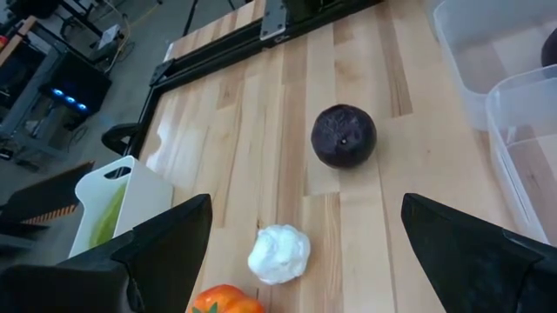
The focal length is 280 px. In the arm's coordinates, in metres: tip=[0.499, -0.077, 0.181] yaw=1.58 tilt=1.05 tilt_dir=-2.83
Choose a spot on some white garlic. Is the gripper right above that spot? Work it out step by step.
White garlic: at (278, 255)
Where the gripper would land: (391, 291)
Error right in the picture ≈ -0.086 m
Error up in the picture ≈ 0.032 m
Picture right, in the arm's axes = (cos(yaw), sin(yaw)) = (cos(1.58), sin(1.58)) = (-0.009, 1.000)
Picture up, in the arm's axes = (-sin(yaw), cos(yaw)) = (-1.000, -0.009)
Move = error right × picture right + error up × picture up = -0.086 × (-0.009, 1.000) + 0.032 × (-1.000, -0.009) = (-0.031, -0.086) m
Target = tip + move = (0.499, -0.077) + (-0.031, -0.086) = (0.468, -0.163) m
Length of the move = √((-0.031)² + (-0.086)²) = 0.091 m
Lined up (within 0.02 m)? 0.091 ≥ 0.02, so no
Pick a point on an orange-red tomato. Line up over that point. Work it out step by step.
Orange-red tomato: at (224, 299)
Where the gripper would land: (391, 291)
Error right in the picture ≈ -0.137 m
Error up in the picture ≈ -0.003 m
Picture right, in the arm's axes = (cos(yaw), sin(yaw)) = (cos(1.58), sin(1.58)) = (-0.009, 1.000)
Picture up, in the arm's axes = (-sin(yaw), cos(yaw)) = (-1.000, -0.009)
Move = error right × picture right + error up × picture up = -0.137 × (-0.009, 1.000) + (-0.003) × (-1.000, -0.009) = (0.004, -0.137) m
Target = tip + move = (0.499, -0.077) + (0.004, -0.137) = (0.503, -0.214) m
Length of the move = √(0.004² + (-0.137)²) = 0.137 m
Lined up already (within 0.02 m)? 0.137 ≥ 0.02, so no
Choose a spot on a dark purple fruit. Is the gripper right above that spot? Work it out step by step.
Dark purple fruit: at (343, 136)
Where the gripper would land: (391, 291)
Error right in the picture ≈ -0.007 m
Error up in the picture ≈ 0.132 m
Picture right, in the arm's axes = (cos(yaw), sin(yaw)) = (cos(1.58), sin(1.58)) = (-0.009, 1.000)
Picture up, in the arm's axes = (-sin(yaw), cos(yaw)) = (-1.000, -0.009)
Move = error right × picture right + error up × picture up = -0.007 × (-0.009, 1.000) + 0.132 × (-1.000, -0.009) = (-0.132, -0.008) m
Target = tip + move = (0.499, -0.077) + (-0.132, -0.008) = (0.367, -0.085) m
Length of the move = √((-0.132)² + (-0.008)²) = 0.132 m
Lined up (within 0.02 m)? 0.132 ≥ 0.02, so no
